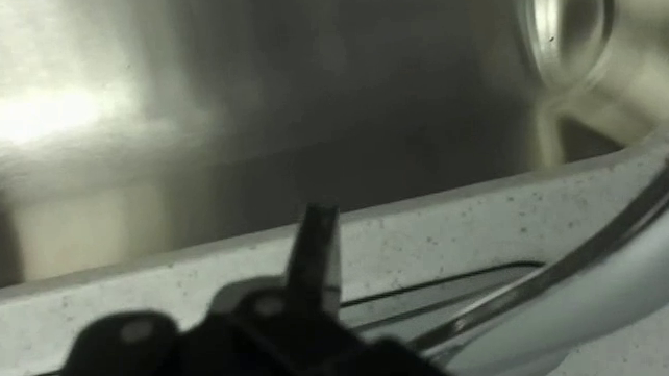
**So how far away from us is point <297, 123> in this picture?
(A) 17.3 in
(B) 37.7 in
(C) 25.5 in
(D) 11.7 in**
A

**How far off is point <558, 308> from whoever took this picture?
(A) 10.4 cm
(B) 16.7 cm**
B

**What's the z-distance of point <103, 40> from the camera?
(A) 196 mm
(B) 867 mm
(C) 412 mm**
C

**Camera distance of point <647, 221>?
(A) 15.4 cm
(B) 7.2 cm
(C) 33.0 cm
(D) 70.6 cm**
A

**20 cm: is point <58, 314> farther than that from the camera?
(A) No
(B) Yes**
B

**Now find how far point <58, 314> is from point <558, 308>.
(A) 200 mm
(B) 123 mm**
A

